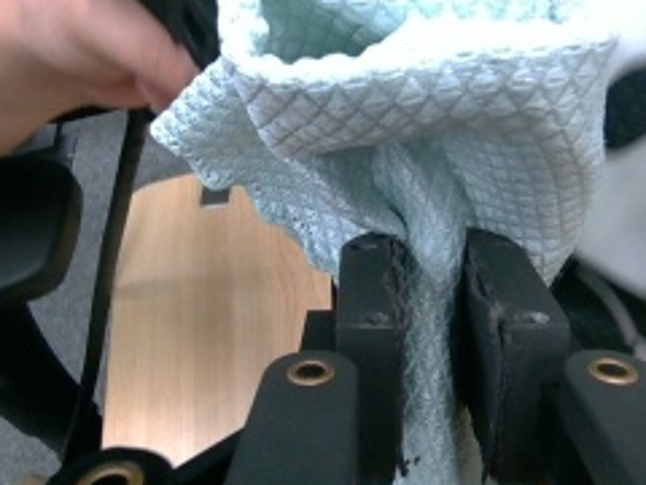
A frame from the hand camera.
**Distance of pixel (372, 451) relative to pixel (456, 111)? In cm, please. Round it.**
About 5 cm.

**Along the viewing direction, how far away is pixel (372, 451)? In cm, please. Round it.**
About 8 cm.

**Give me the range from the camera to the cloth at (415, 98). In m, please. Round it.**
About 0.07 m.

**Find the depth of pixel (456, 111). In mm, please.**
About 76 mm.

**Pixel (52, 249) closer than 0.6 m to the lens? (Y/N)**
Y.

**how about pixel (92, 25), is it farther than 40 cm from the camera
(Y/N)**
N.

